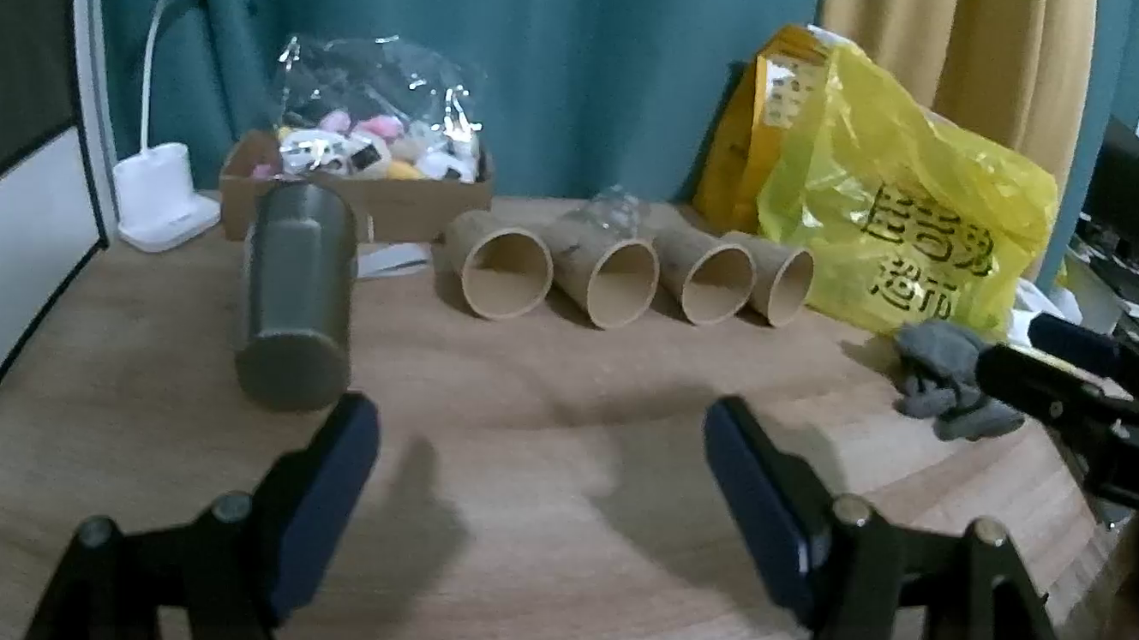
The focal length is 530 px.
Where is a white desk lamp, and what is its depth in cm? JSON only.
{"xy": [161, 207], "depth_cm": 41.5}
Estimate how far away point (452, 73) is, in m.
0.49
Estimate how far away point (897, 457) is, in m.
0.30
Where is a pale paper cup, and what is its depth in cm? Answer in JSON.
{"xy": [504, 266], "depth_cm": 41.4}
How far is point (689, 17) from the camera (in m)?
0.50
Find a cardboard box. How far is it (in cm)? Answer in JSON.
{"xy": [390, 207], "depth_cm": 44.9}
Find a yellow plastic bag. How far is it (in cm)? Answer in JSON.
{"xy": [918, 219], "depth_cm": 42.3}
